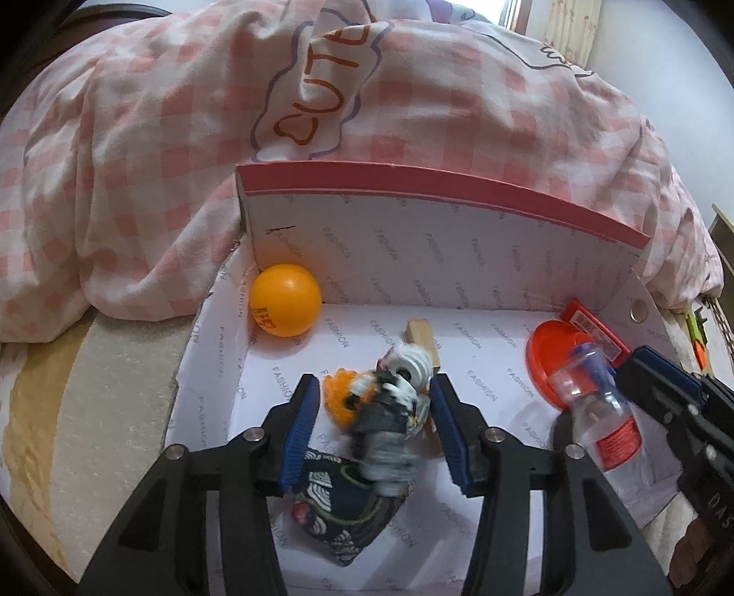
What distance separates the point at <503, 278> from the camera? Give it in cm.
16.6 cm

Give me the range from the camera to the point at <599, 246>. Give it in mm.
140 mm

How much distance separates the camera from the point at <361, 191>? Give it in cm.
12.1 cm

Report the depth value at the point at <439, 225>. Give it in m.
0.137 m

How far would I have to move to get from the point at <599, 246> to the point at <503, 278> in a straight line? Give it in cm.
7.7 cm

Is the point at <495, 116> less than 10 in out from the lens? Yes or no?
yes

